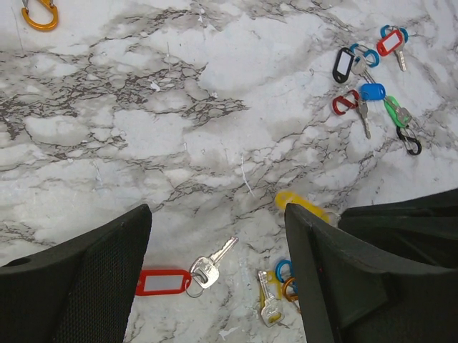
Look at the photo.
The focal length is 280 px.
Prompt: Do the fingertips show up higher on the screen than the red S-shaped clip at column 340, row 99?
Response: no

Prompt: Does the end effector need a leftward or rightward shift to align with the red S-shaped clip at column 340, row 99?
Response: right

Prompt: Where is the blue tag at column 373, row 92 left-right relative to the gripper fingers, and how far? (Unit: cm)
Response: right: 19.1

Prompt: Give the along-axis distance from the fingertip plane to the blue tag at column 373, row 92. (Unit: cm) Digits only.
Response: 22.7

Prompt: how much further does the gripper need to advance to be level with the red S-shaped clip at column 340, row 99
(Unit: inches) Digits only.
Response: 7.9

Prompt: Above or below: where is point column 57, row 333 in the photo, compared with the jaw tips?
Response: below

